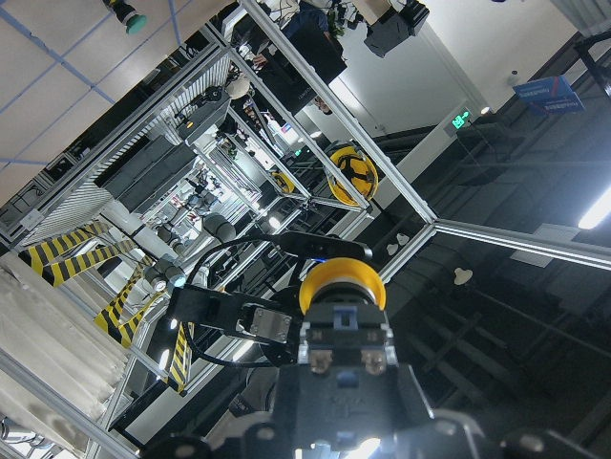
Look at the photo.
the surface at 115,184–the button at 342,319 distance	2.0 m
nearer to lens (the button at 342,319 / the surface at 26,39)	the button at 342,319
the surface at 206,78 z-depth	2.0 m
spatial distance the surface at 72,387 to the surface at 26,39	2.3 m
